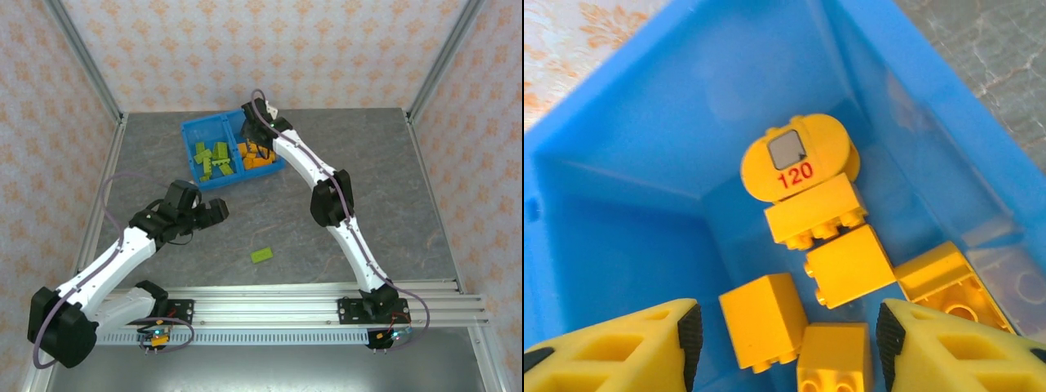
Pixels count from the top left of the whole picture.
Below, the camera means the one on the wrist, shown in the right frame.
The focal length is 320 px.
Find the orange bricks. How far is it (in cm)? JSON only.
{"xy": [766, 320], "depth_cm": 16.0}
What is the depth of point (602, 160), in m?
0.153
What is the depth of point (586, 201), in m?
0.144
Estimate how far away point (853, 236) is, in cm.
16.7
